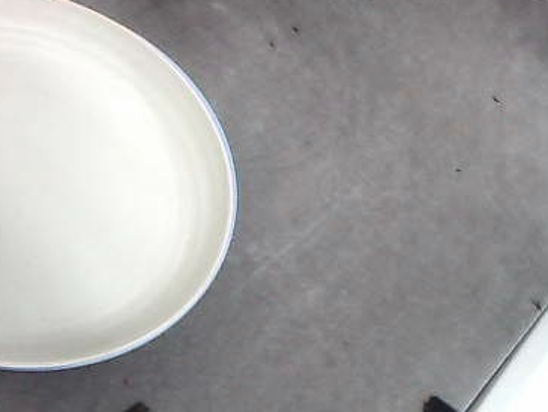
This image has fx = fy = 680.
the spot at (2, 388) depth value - 31.5 cm.
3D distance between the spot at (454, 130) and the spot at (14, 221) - 30.8 cm.
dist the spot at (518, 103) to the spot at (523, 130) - 2.4 cm.
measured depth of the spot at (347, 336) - 39.5 cm.
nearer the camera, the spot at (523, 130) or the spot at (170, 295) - The spot at (170, 295).
